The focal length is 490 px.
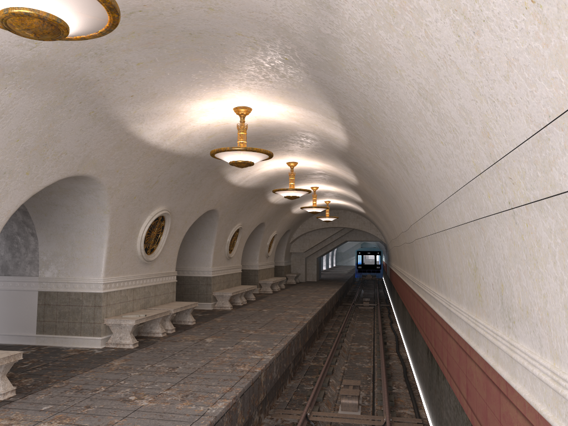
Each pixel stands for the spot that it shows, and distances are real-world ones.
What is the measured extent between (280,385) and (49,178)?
5687 millimetres

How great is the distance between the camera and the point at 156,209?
1016 centimetres

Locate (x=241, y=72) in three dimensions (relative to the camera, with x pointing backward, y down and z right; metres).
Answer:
(-6.22, -1.78, -0.54)

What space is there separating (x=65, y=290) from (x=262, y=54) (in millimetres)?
5990

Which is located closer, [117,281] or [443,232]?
[443,232]

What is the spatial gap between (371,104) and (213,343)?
6.02m

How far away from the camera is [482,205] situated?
3.05 metres

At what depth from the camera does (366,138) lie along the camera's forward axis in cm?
661

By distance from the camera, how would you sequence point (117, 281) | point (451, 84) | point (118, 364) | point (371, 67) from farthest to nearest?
point (117, 281) → point (118, 364) → point (371, 67) → point (451, 84)

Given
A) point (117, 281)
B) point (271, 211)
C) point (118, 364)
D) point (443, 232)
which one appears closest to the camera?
point (443, 232)

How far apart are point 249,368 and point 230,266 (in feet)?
30.6

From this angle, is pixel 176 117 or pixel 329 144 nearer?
pixel 176 117

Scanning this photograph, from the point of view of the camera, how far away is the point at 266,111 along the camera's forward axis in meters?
7.96

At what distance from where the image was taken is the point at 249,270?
20620mm

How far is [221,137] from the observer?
9.31m

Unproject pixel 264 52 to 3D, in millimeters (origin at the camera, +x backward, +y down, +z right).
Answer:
(-5338, -1737, -208)

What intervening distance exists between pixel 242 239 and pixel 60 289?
29.3 feet

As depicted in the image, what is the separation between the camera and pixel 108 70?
5.71m

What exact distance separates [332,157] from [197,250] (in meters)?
5.95

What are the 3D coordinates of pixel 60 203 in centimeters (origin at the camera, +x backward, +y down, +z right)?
(-854, -16, -389)

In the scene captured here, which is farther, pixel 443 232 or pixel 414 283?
pixel 414 283

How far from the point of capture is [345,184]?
586 inches

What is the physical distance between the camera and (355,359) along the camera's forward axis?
13.3 metres
